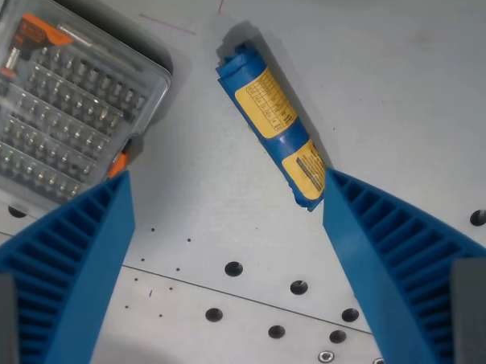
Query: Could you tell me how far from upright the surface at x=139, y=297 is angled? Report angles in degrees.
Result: 90
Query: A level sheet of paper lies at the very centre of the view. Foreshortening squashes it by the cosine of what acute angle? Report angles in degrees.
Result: 25
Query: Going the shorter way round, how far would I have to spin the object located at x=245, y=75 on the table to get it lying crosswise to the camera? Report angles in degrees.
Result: 58
